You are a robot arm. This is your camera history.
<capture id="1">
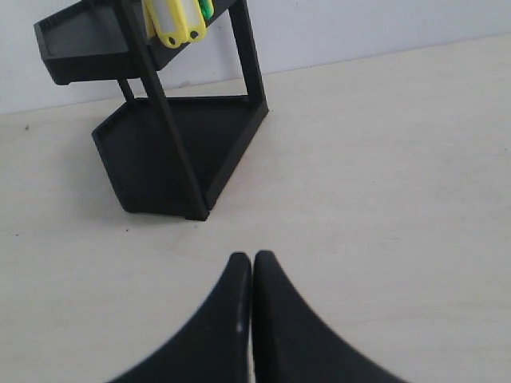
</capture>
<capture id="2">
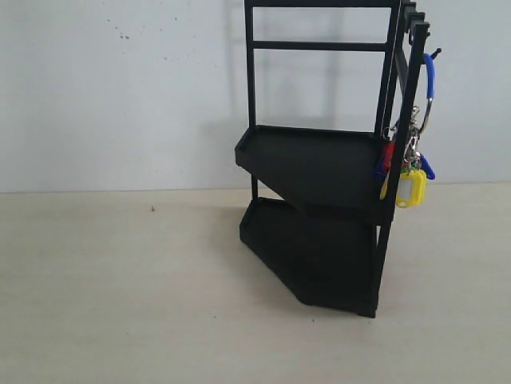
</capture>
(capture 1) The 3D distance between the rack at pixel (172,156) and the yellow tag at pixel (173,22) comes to 12.6 cm.
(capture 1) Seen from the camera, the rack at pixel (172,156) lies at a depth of 37.6 cm.
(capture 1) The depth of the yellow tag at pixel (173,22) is 29.8 cm.
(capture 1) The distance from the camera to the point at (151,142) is 53.0 cm.
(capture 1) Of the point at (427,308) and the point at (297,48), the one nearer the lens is the point at (427,308).
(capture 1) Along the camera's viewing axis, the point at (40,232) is 44.8 cm out.
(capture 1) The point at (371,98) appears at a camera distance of 53.0 cm.
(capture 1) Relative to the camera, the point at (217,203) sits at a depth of 42.3 cm.
